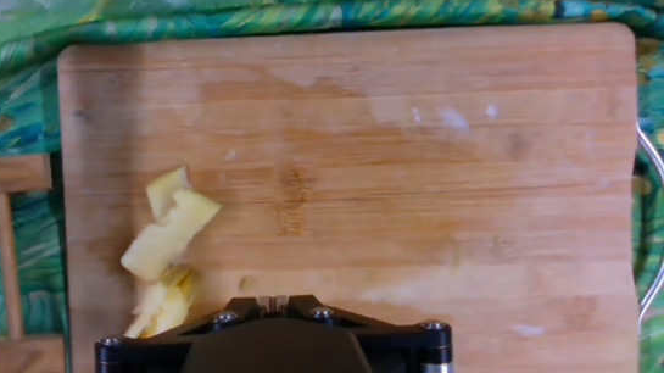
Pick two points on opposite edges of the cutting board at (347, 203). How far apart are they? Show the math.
Physical size ≈ 32.2 cm
Edge pixels: (68, 210), (630, 197)
Size in pixels = √((630 - 68)² + (210 - 197)²) = 562 px
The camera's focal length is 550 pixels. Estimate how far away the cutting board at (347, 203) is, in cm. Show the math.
Distance from the camera = focal length × physical size / size in pixels = 550 × 32.2 / 562 = 31.5 cm
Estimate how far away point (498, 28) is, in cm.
31.1
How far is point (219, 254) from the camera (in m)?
0.318
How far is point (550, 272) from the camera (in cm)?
31.5
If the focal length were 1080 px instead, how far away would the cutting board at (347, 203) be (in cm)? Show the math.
Distance from the camera = focal length × physical size / size in pixels = 1080 × 32.2 / 562 = 61.9 cm
